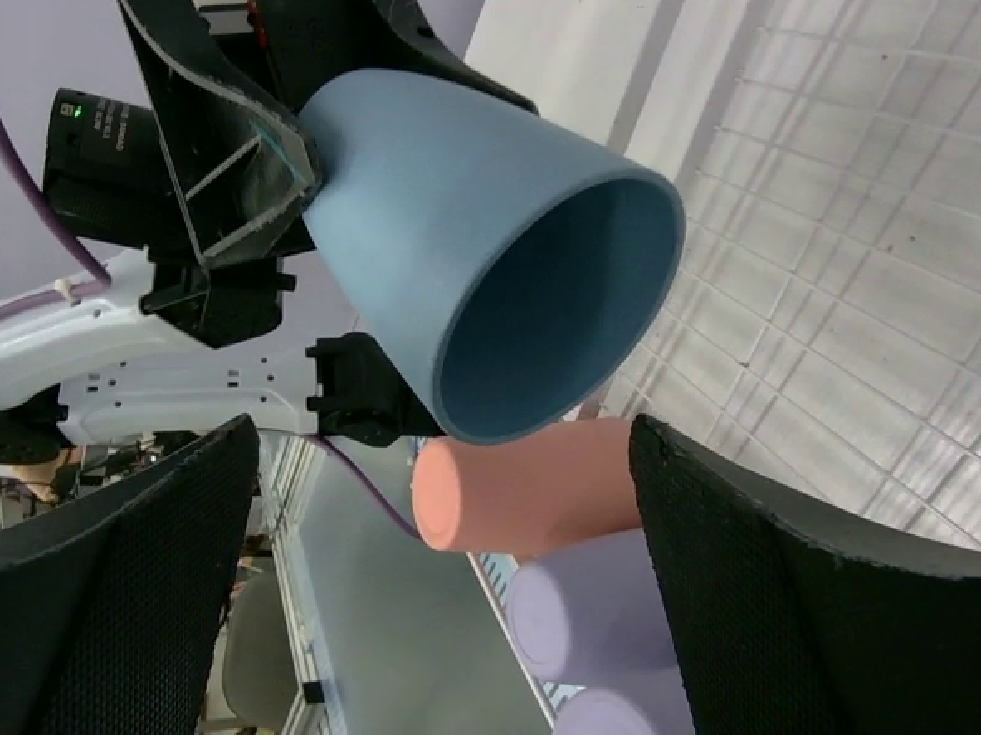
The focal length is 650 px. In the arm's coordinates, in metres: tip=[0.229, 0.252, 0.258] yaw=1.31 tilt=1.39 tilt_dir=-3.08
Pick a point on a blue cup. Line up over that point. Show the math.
Blue cup: at (507, 196)
Spot straight below the gripper: (956, 484)
Error right in the image ≈ 0.033 m (measured in the arm's xy plane; from this camera angle, the point appears left of the landing spot)
Error up in the image ≈ 0.042 m
Image right, in the arm's axes = (cos(yaw), sin(yaw)) = (cos(1.31), sin(1.31)) = (0.258, 0.966)
Image up, in the arm's axes = (-sin(yaw), cos(yaw)) = (-0.966, 0.258)
Move = error right × image right + error up × image up = 0.033 × (0.258, 0.966) + 0.042 × (-0.966, 0.258) = (-0.032, 0.043) m
Target = tip + move = (0.229, 0.252) + (-0.032, 0.043) = (0.197, 0.295) m
Distance to move = √((-0.032)² + 0.043²) = 0.054 m
Lined up already (within 0.02 m)? 0.054 ≥ 0.02, so no
